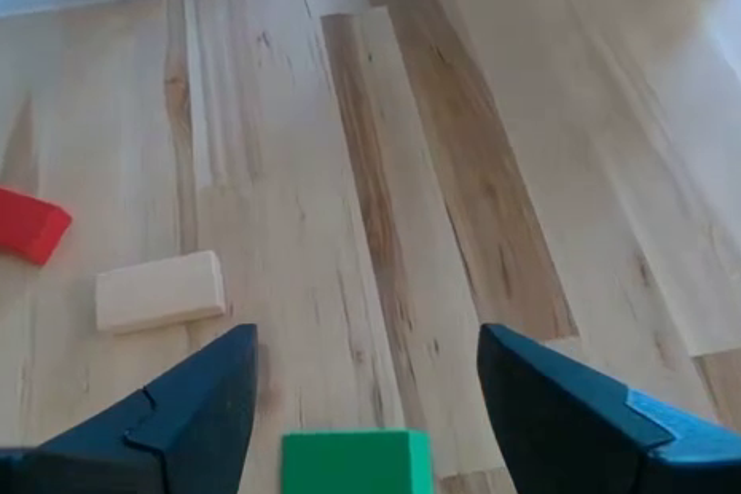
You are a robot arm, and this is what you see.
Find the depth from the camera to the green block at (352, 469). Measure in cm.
21.2 cm or so.
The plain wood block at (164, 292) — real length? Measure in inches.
About 2.4 in.
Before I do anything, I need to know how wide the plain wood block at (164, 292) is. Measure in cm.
Looks like 3.3 cm.
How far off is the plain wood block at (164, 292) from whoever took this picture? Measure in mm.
253 mm or so.
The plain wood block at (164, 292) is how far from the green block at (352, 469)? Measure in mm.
approx 121 mm
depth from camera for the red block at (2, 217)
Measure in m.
0.277 m or so.
